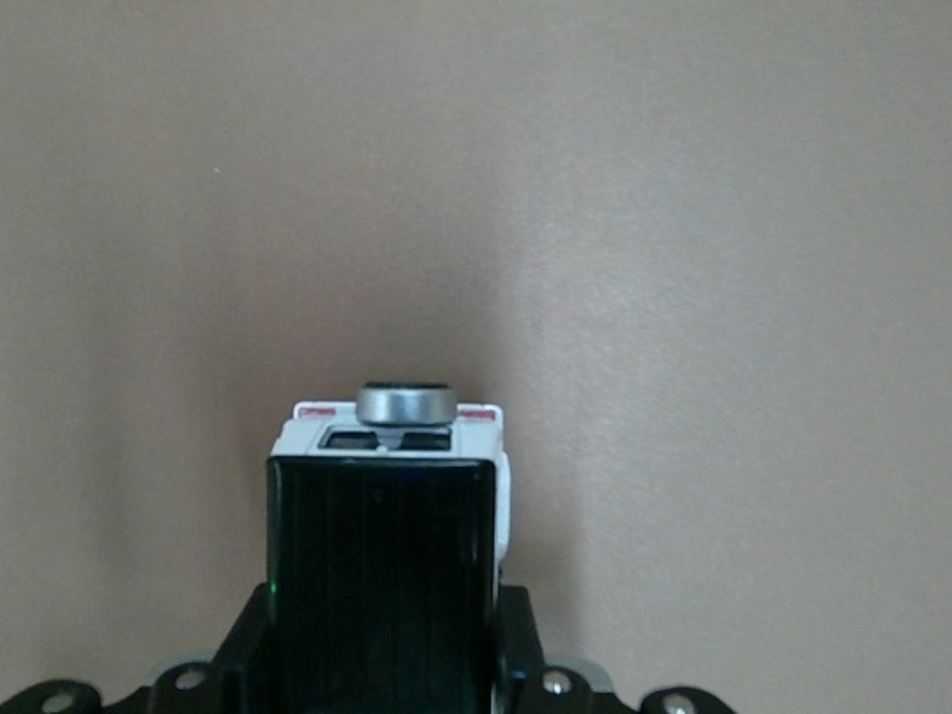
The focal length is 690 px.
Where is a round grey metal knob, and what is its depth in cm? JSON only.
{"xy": [384, 402], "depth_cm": 13.3}
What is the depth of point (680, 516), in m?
0.176
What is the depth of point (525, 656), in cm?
12.5
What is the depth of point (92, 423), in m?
0.176
